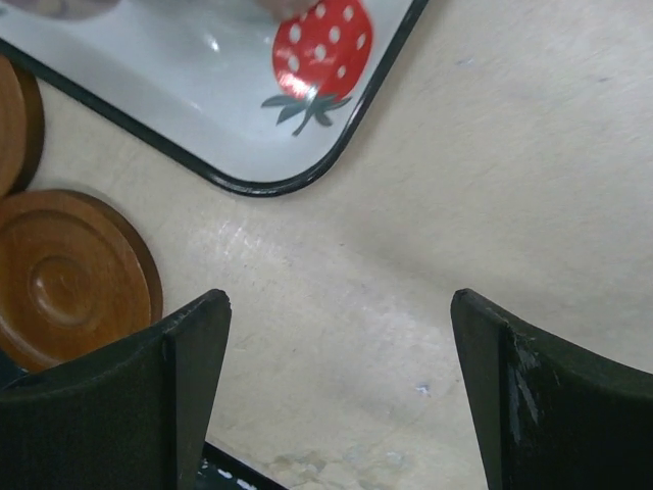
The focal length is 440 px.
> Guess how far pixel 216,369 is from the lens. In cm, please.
13.8 cm
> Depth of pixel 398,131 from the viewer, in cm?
19.5 cm
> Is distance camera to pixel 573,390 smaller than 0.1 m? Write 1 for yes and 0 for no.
1
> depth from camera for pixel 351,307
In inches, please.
8.6 in
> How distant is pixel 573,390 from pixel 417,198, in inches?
5.4 in
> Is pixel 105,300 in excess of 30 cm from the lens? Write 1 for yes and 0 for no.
0
